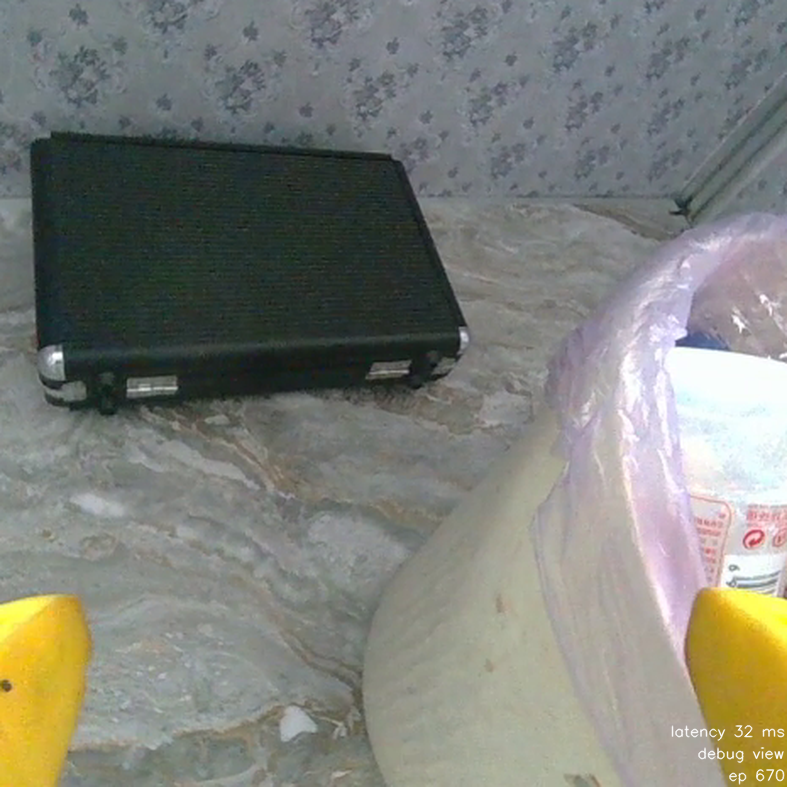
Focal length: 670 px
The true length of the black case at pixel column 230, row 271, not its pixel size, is 292 mm.
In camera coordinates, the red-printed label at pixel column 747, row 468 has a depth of 174 mm.
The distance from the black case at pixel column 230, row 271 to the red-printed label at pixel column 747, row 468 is 364 mm.
